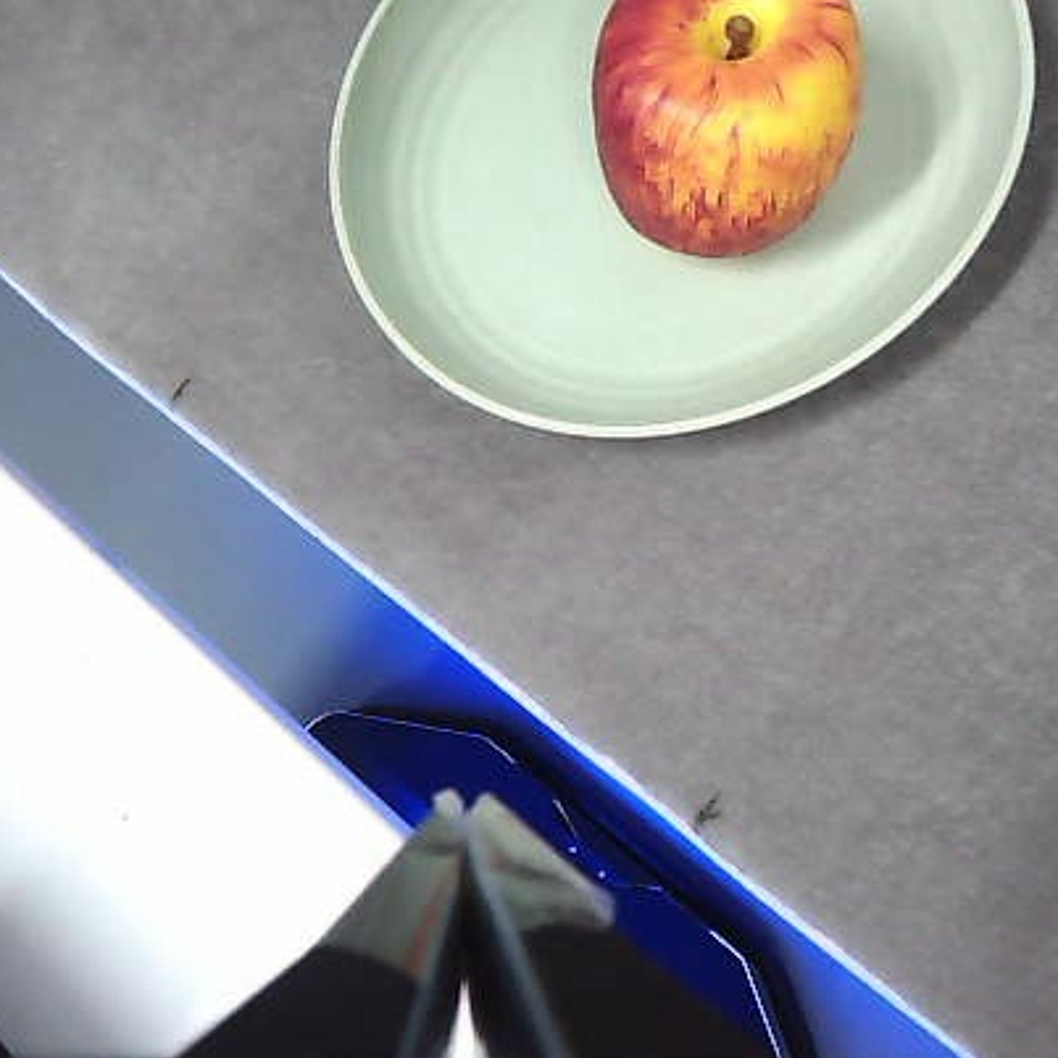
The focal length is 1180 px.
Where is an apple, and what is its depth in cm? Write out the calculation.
Position in the image: (725, 106)
Opposite edges: (596, 118), (856, 118)
Size in pixels = 856 - 596 = 260 px
Real size ≈ 6.5 cm
Depth = focal length × real size / size in pixels = 1180 × 6.5 / 260 = 29.5 cm
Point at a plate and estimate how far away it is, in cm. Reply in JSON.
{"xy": [501, 243], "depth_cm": 37.2}
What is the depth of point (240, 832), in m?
0.355
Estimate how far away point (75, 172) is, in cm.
42.6
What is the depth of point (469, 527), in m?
0.355
